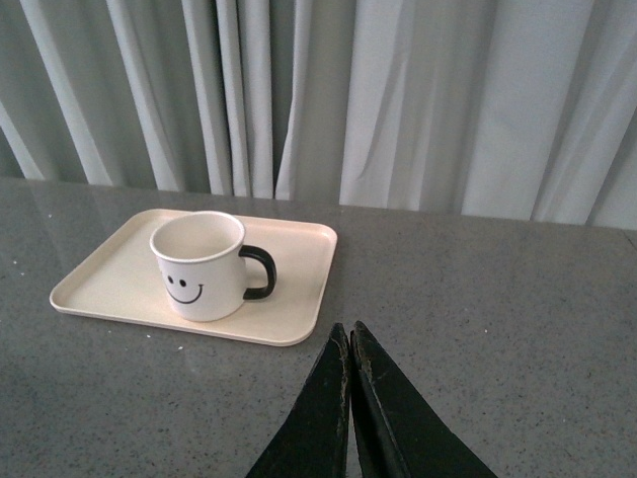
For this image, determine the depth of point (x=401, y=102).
52.3 centimetres

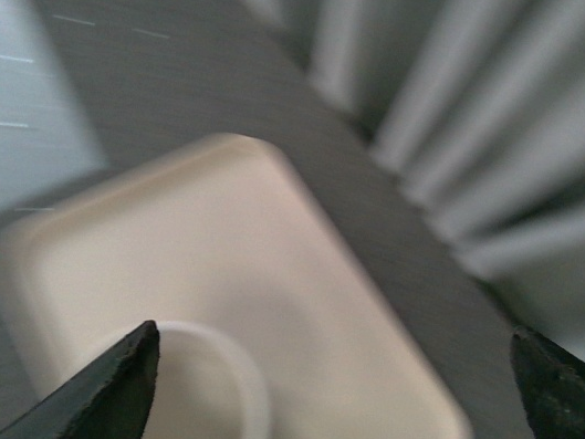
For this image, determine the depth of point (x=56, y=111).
37.9 centimetres

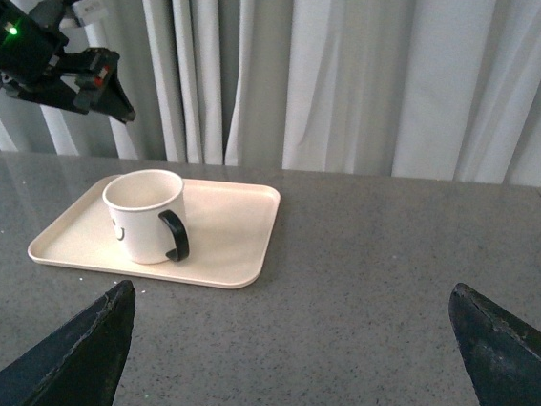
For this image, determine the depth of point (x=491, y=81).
54.0 centimetres

